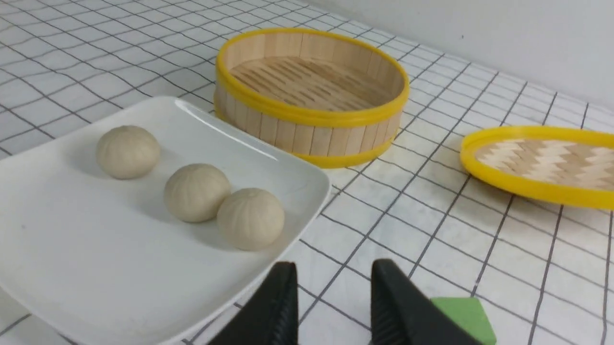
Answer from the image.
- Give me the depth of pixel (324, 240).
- roughly 36.6 cm
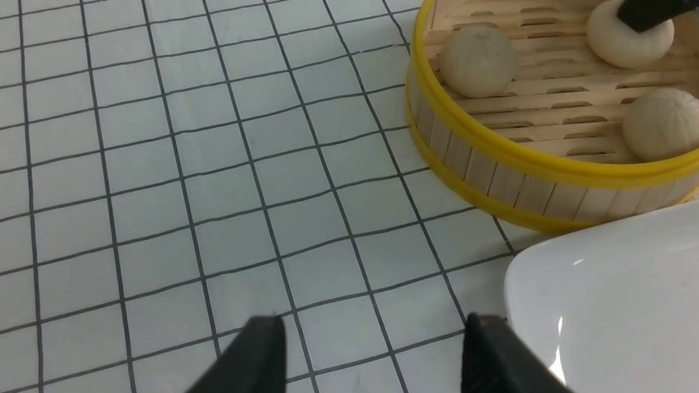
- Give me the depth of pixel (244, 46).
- roughly 54.7 cm
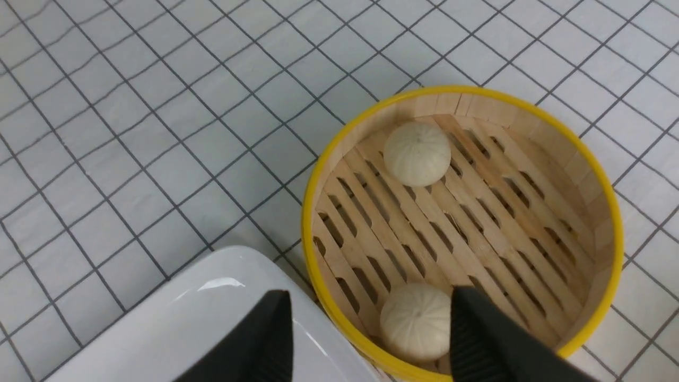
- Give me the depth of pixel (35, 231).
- roughly 42.4 cm
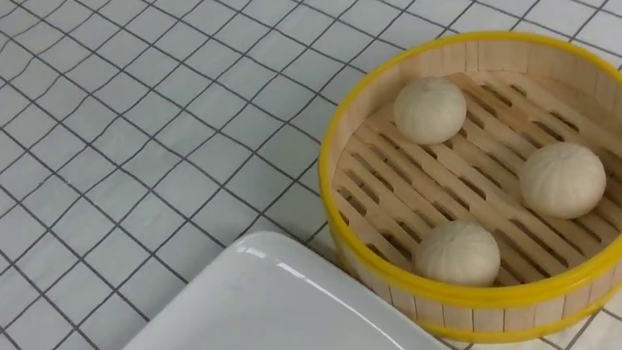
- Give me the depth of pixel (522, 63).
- roughly 55.9 cm
